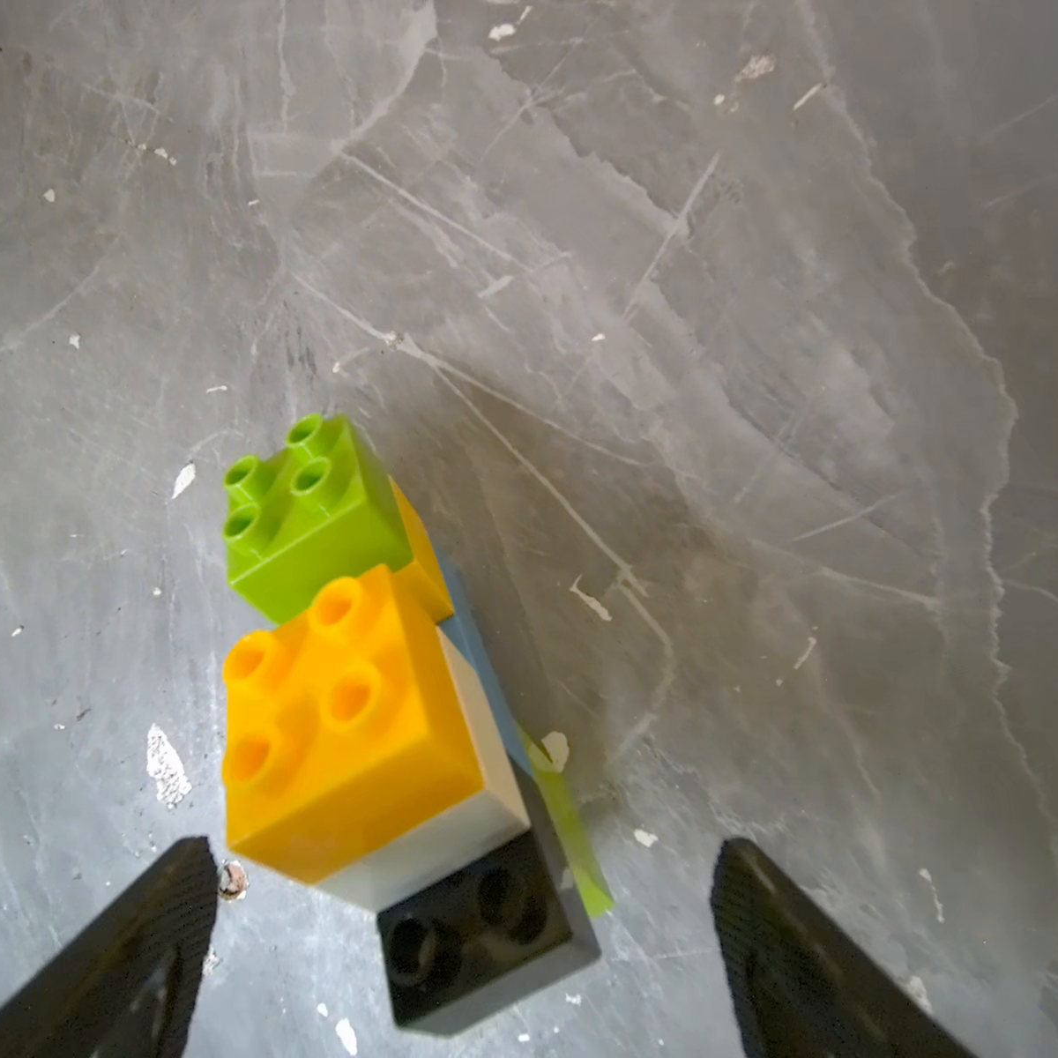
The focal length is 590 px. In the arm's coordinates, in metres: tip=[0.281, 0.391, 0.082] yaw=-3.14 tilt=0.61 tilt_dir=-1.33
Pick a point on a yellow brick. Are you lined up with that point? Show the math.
Yellow brick: at (353, 758)
Going straight down, the gripper lands at: (458, 868)
Error right in the picture ~ -0.011 m
Error up in the picture ~ 0.020 m
Picture right, in the arm's axes = (cos(yaw), sin(yaw)) = (cos(-3.14), sin(-3.14)) = (-1.000, -0.002)
Picture up, in the arm's axes = (-sin(yaw), cos(yaw)) = (0.002, -1.000)
Move = error right * picture right + error up * picture up = -0.011 * (-1.000, -0.002) + 0.020 * (0.002, -1.000) = (0.011, -0.020) m
New position = tip + move = (0.281, 0.391) + (0.011, -0.020) = (0.292, 0.371) m
Length of the move = sqrt(0.011**2 + (-0.020)**2) = 0.023 m
Lined up (within 0.02 m)? 0.023 >= 0.02, so no
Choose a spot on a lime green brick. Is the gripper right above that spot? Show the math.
Lime green brick: at (311, 531)
Going straight down, the gripper lands at: (458, 868)
Error right in the picture ~ -0.029 m
Error up in the picture ~ 0.052 m
Picture right, in the arm's axes = (cos(yaw), sin(yaw)) = (cos(-3.14), sin(-3.14)) = (-1.000, -0.002)
Picture up, in the arm's axes = (-sin(yaw), cos(yaw)) = (0.002, -1.000)
Move = error right * picture right + error up * picture up = -0.029 * (-1.000, -0.002) + 0.052 * (0.002, -1.000) = (0.029, -0.052) m
New position = tip + move = (0.281, 0.391) + (0.029, -0.052) = (0.310, 0.339) m
Length of the move = sqrt(0.029**2 + (-0.052)**2) = 0.060 m
Lined up (within 0.02 m)? 0.060 >= 0.02, so no
